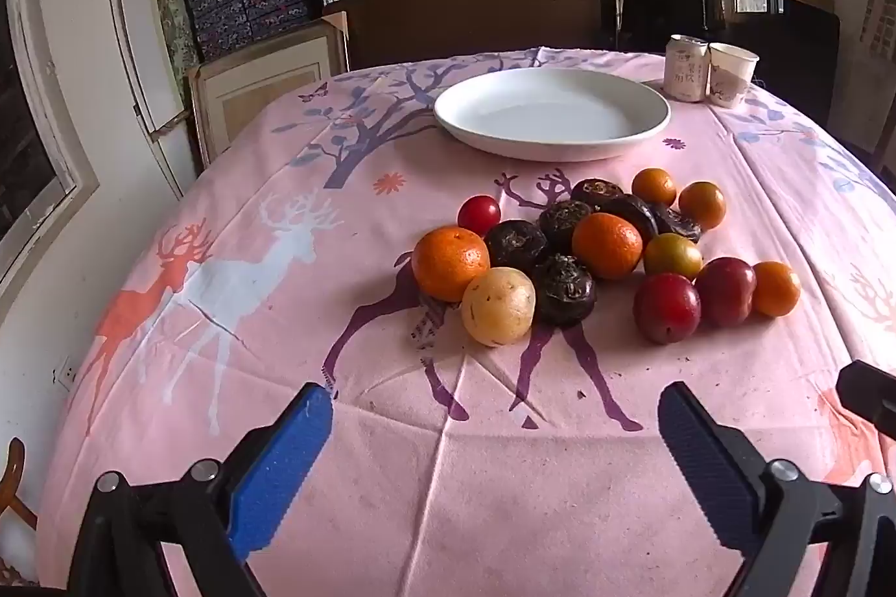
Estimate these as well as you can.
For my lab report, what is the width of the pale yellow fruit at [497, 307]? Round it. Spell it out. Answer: four centimetres
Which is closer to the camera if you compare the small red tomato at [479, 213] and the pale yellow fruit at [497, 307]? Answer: the pale yellow fruit
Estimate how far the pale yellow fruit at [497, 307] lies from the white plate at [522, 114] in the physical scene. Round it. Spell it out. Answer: thirty-one centimetres
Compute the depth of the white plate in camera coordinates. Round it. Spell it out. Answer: forty-four centimetres
